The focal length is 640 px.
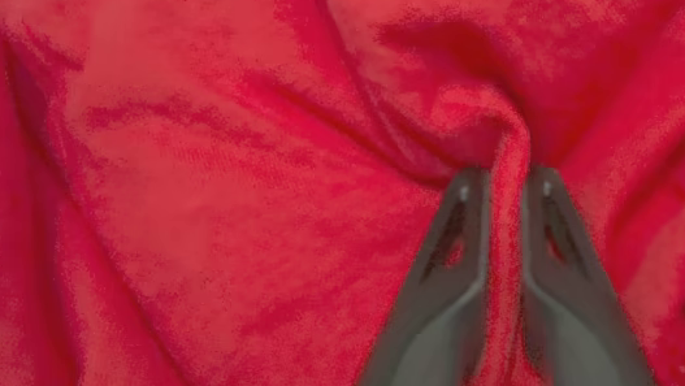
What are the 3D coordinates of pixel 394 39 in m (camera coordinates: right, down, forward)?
(0.008, -0.022, 0.093)

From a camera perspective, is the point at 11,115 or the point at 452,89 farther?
the point at 11,115

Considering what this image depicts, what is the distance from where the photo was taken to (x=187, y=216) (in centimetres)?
10.5

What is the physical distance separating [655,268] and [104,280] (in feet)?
0.27

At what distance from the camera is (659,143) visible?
8.5cm

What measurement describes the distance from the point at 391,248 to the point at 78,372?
4.7cm

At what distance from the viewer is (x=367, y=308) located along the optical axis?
0.09m

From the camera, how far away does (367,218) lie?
101mm

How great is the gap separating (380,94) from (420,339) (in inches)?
1.56

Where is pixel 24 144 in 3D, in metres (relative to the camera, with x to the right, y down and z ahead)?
(-0.052, -0.008, 0.119)

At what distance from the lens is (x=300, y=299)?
97mm

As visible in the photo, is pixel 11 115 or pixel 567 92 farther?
pixel 11 115

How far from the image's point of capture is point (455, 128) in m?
0.09

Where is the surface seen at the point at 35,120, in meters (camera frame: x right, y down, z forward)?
(-0.052, -0.013, 0.123)

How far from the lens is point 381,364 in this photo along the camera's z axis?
71mm

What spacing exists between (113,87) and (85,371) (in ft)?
0.14

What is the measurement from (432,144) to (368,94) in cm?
1.3

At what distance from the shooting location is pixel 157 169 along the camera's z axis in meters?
0.11

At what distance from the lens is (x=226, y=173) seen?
10.6 cm
